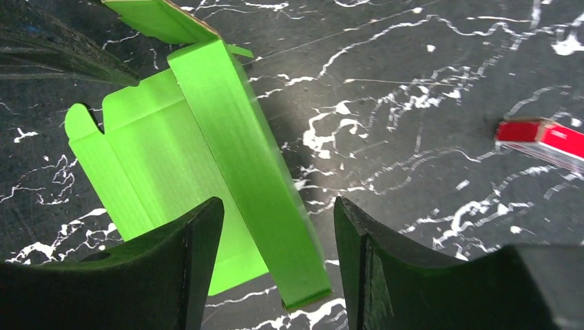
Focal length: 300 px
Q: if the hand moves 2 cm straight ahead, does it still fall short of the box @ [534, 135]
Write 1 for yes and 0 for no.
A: 1
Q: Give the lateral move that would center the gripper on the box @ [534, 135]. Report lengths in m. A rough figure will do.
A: right: 0.16
